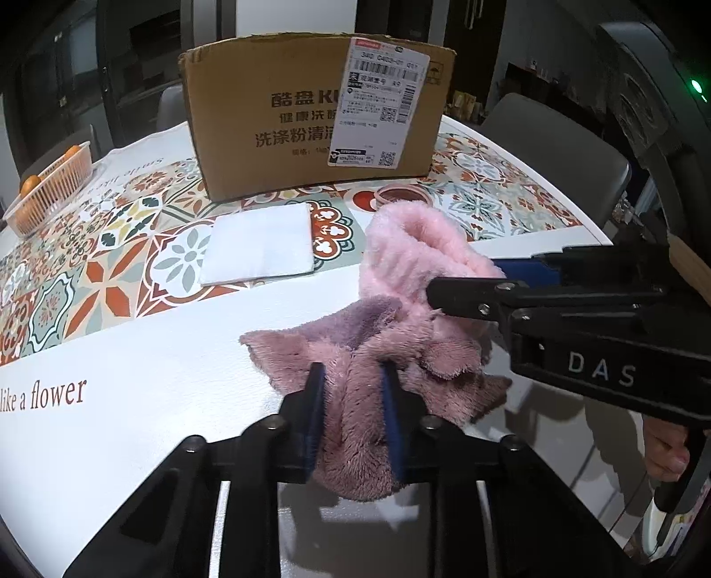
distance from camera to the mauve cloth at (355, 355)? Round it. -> Approximately 0.12 m
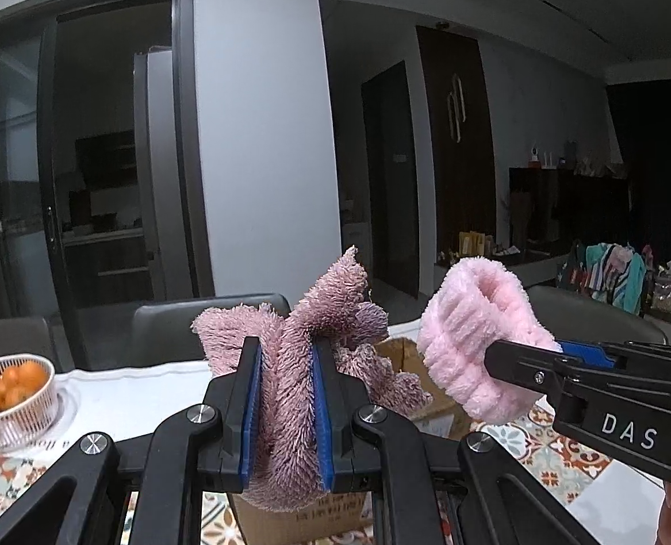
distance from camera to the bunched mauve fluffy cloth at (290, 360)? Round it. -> Approximately 0.10 m
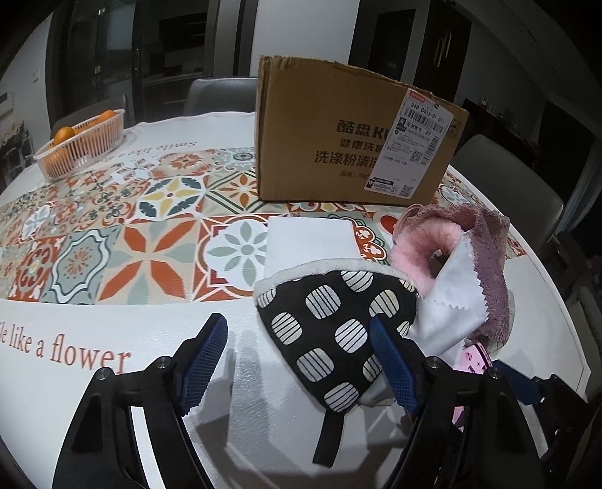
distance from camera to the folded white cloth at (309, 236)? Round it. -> Approximately 0.20 m
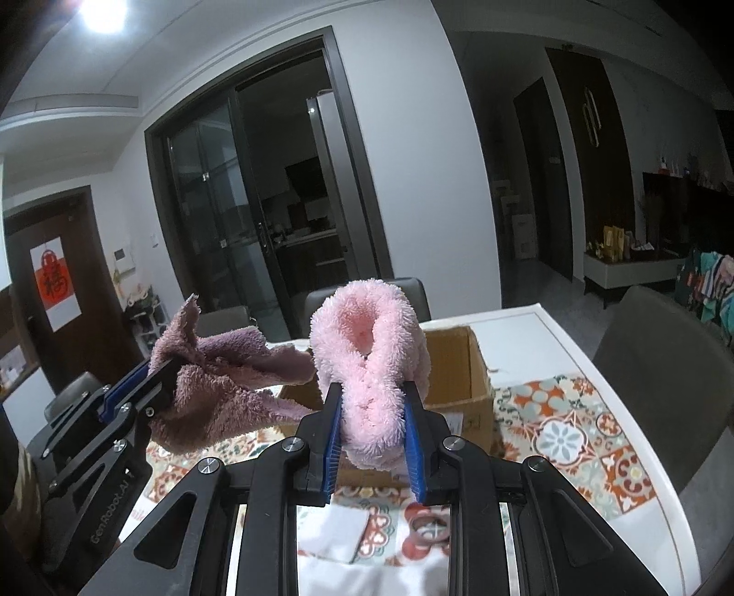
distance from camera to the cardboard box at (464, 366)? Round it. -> Approximately 0.38 m
